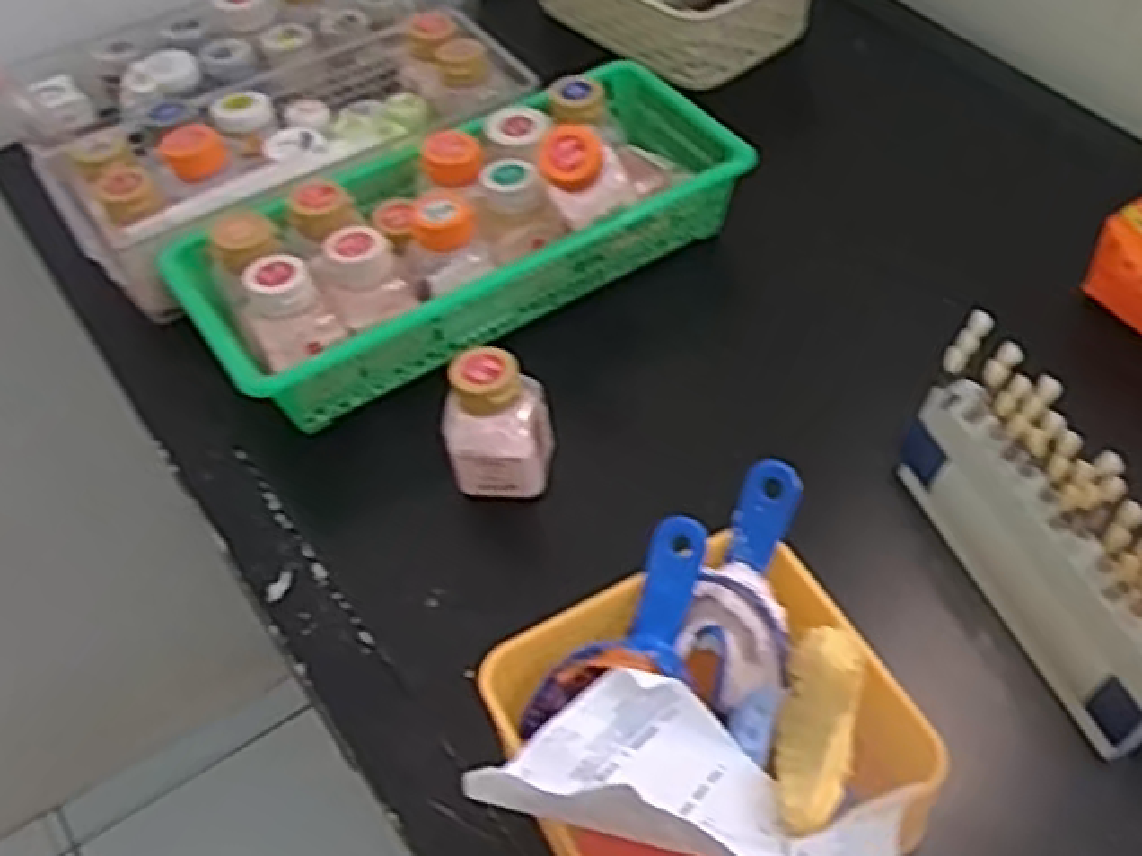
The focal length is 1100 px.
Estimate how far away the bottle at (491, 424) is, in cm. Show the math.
Edges: (497, 346), (497, 502)
Actual size ≈ 7.3 cm
Size in the image = 502 − 346 = 156 px
Depth = focal length × actual size ÷ size in the image = 1100 × 7.3 ÷ 156 = 51.5 cm
